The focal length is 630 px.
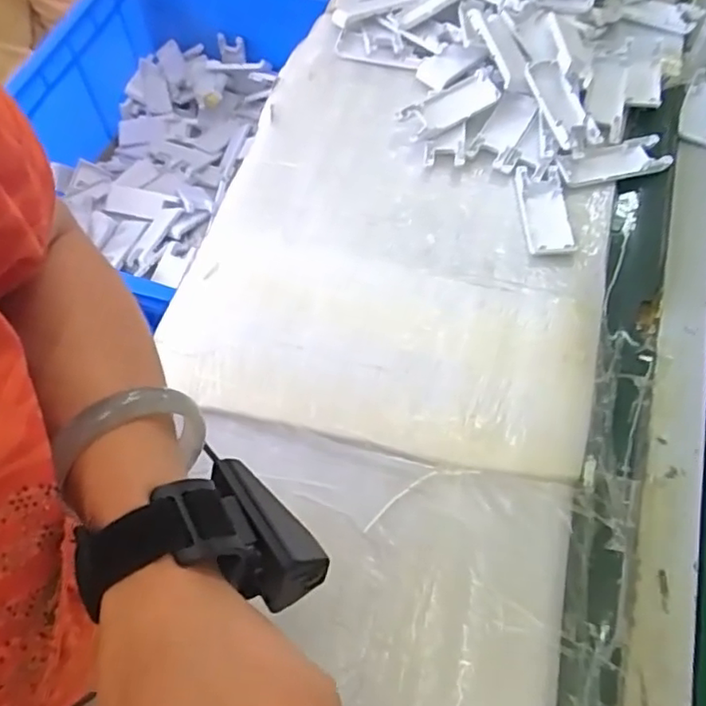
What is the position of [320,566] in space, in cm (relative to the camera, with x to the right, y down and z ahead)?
(-1.4, 9.5, 27.9)

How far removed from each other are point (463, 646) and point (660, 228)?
41.8cm

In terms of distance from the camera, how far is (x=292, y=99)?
0.669 m

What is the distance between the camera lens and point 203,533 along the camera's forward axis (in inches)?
9.39

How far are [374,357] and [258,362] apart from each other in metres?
0.094

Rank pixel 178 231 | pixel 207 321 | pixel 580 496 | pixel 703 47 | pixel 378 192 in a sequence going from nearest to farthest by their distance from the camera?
pixel 580 496, pixel 207 321, pixel 378 192, pixel 703 47, pixel 178 231

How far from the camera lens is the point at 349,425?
484 mm

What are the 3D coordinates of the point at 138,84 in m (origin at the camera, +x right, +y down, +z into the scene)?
(-0.333, -0.416, 0.973)

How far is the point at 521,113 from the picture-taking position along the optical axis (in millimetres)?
651

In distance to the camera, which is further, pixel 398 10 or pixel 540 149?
pixel 398 10

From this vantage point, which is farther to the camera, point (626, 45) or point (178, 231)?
point (178, 231)

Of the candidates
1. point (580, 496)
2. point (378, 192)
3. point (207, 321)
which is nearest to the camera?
point (580, 496)

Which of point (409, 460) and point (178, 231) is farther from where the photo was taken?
point (178, 231)

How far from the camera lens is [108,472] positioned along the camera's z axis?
26.2 centimetres

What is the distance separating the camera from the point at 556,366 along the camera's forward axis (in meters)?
0.505

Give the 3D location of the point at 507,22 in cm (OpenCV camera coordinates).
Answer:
(16.7, -35.5, 67.5)

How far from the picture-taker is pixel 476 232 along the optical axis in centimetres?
57.8

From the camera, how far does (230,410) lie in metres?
0.484

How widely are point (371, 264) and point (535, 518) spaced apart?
0.828ft

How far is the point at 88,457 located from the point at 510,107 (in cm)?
56.1

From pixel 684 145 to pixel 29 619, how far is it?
689 millimetres

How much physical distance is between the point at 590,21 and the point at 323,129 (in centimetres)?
33.2

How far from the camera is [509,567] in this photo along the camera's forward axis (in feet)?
1.436
